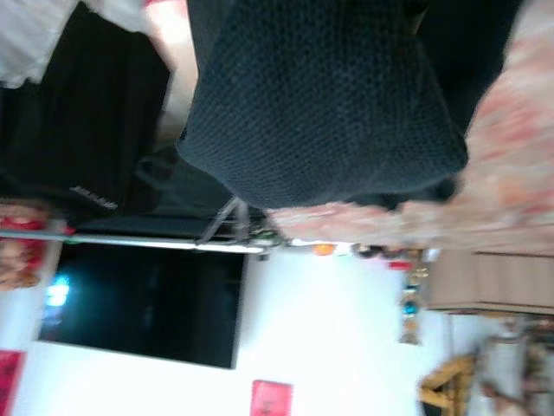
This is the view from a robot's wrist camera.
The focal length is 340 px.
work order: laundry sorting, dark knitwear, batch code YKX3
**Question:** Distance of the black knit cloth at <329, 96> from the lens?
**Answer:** Approx. 3 in.

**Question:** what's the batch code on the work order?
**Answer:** YKX3

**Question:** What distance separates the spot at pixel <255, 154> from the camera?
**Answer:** Approx. 3 in.

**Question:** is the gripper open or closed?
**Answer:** can't tell, gripper isn't clearly visible

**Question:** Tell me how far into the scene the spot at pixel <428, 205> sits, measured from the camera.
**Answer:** Approx. 24 in.

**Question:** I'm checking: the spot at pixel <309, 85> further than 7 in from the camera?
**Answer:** No.

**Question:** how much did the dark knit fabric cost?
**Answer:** i can't tell its price from the photo.

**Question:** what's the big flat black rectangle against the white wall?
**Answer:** looks like a tv

